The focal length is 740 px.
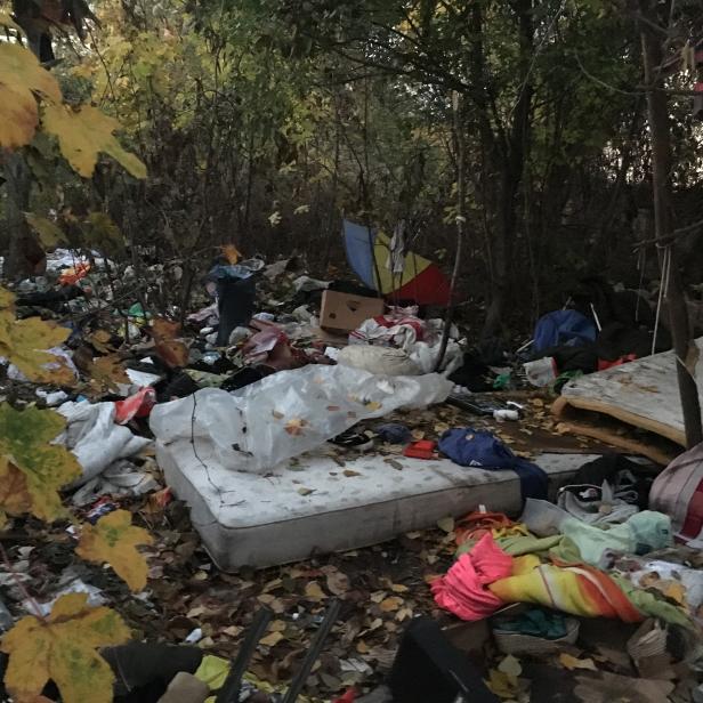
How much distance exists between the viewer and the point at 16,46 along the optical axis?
93cm

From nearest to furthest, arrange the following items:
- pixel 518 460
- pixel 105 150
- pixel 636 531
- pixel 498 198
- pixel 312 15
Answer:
pixel 105 150, pixel 636 531, pixel 518 460, pixel 312 15, pixel 498 198

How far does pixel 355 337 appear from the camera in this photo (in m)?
5.94

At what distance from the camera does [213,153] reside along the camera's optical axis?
21.2 feet

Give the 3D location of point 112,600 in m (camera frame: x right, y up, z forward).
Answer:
(-0.83, -0.87, 2.57)

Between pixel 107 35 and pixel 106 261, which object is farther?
pixel 107 35

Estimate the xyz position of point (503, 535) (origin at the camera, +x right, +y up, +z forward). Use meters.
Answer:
(0.61, -0.74, 2.99)

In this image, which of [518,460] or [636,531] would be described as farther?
[518,460]

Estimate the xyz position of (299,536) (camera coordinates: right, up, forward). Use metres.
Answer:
(-0.20, -0.72, 2.89)

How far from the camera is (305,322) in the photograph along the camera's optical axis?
6594mm

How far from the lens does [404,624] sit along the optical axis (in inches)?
103

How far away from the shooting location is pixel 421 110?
6.21 m

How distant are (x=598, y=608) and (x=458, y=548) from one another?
2.28 feet

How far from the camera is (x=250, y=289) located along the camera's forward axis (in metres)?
6.14

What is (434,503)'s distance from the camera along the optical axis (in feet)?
10.4

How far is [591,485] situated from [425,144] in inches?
170

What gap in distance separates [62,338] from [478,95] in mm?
5082

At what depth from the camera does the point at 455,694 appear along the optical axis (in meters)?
1.82

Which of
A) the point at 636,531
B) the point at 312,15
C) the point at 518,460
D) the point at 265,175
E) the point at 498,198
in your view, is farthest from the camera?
the point at 265,175

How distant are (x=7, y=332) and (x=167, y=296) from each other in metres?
5.48

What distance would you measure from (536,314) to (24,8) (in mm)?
5360

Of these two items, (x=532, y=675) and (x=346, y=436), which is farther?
(x=346, y=436)

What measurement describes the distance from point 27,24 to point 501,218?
504 centimetres
